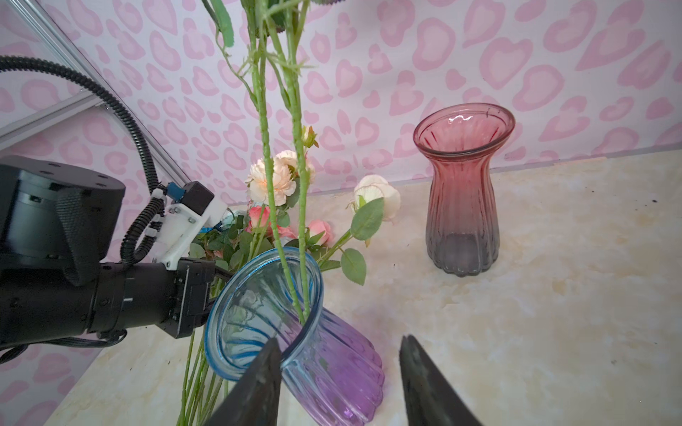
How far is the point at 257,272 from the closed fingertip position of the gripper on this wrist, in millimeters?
149

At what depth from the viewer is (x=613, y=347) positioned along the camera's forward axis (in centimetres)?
26.1

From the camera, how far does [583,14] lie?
1.126 ft

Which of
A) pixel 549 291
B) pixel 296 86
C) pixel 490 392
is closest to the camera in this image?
pixel 296 86

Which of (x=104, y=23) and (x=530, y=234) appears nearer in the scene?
(x=530, y=234)

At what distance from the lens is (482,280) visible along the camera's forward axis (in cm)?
35.7

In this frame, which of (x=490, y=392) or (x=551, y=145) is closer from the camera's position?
(x=490, y=392)

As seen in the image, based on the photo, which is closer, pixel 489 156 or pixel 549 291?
pixel 489 156

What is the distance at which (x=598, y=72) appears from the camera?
1.245 feet

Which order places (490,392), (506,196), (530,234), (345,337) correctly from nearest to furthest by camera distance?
(345,337) < (490,392) < (530,234) < (506,196)

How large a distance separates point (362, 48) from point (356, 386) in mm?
494

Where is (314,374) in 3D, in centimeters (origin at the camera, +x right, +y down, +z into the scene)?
(-2.1, 13.0, 20.6)

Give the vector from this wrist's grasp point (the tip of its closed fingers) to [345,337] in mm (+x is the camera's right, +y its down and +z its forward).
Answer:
(7, 66, 147)

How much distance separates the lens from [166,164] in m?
0.752

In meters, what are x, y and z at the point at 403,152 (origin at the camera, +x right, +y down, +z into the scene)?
(0.150, -0.134, 0.553)

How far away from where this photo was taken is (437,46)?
0.411 m

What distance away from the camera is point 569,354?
10.64 inches

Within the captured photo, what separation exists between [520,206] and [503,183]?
65mm

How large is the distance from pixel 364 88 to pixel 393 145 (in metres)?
0.132

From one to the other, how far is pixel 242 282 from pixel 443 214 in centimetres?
26.0

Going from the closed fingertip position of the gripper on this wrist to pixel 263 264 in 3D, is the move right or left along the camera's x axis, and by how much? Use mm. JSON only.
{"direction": "left", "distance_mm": 70}

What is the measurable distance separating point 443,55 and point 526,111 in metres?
0.185

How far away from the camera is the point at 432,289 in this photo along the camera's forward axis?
374 millimetres

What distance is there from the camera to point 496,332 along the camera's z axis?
0.307m

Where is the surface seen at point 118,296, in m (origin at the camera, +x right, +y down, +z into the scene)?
(-0.188, 0.066, 0.203)

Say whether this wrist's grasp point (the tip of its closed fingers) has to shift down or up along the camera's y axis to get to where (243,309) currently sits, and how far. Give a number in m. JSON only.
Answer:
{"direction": "down", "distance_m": 0.030}

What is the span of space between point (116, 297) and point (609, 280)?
0.544 metres
